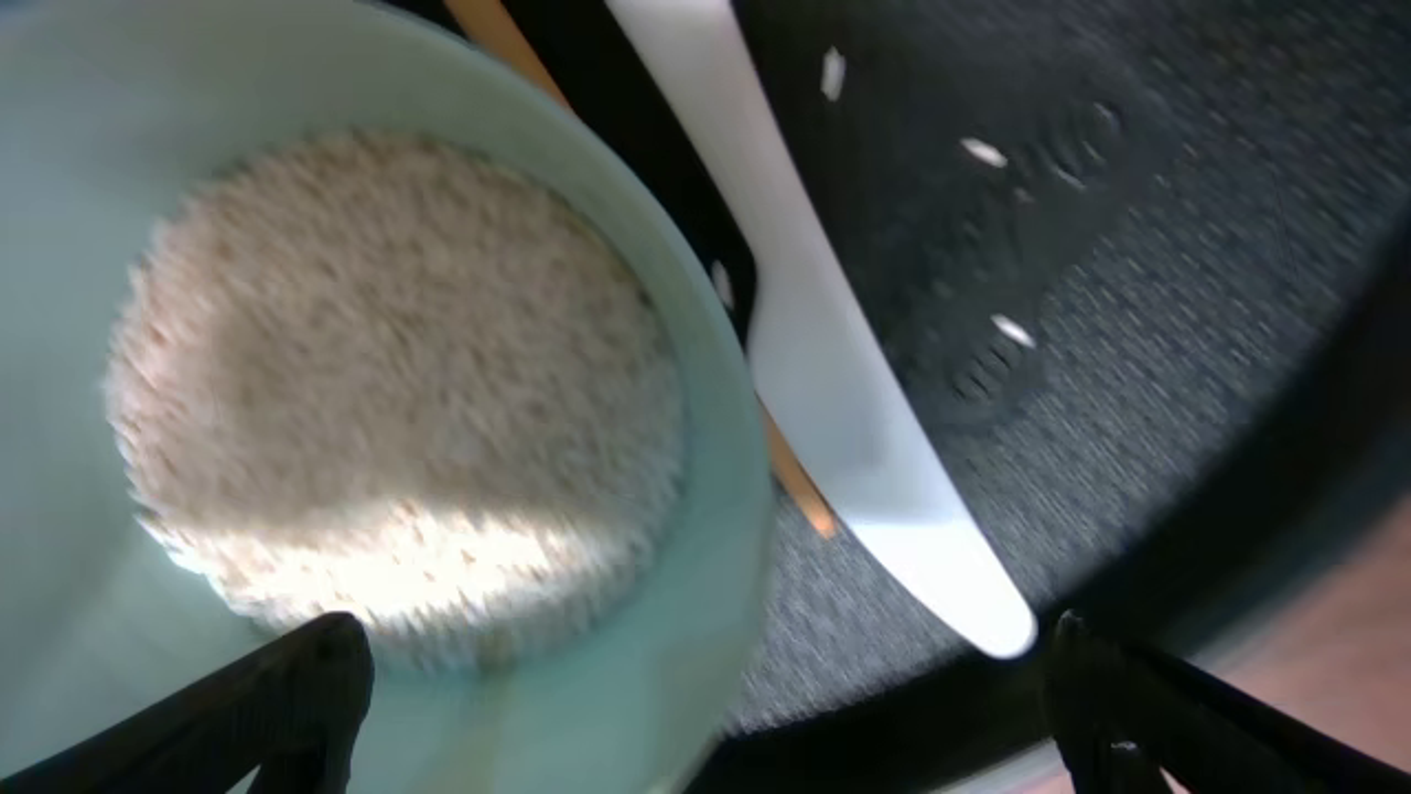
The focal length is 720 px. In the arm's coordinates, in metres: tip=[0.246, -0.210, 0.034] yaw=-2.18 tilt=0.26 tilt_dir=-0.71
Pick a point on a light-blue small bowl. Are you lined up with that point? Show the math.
Light-blue small bowl: pixel (135, 616)
Going straight down, the gripper lands at: (701, 564)
Gap right in the image ≈ -0.096 m
Gap up in the image ≈ -0.009 m
Image right, in the arm's axes = (cos(yaw), sin(yaw)) = (cos(-2.18), sin(-2.18)) = (-0.572, -0.820)
Image up, in the arm's axes = (-sin(yaw), cos(yaw)) = (0.820, -0.572)
Move = gap right × image right + gap up × image up = -0.096 × (-0.572, -0.820) + (-0.009) × (0.820, -0.572) = (0.048, 0.084) m
Goal = tip + move = (0.246, -0.210) + (0.048, 0.084) = (0.294, -0.126) m
Distance to move = √(0.048² + 0.084²) = 0.097 m
Lined up (within 0.02 m)? 0.097 ≥ 0.02, so no
